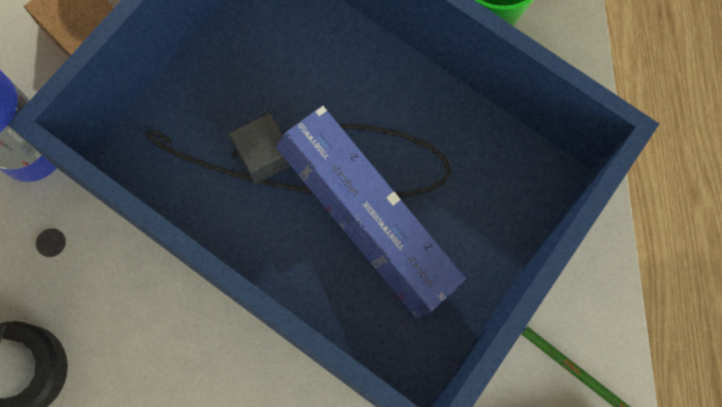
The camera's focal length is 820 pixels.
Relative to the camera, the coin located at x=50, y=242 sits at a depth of 71.9 cm.
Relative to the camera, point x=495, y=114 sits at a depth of 76.0 cm.
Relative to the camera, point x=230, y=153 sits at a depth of 74.1 cm.
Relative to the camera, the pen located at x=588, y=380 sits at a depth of 69.9 cm.
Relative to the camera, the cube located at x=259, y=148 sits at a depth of 70.3 cm.
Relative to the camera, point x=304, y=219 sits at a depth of 73.0 cm.
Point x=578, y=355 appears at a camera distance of 71.2 cm.
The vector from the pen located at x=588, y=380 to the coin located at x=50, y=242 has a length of 47.8 cm.
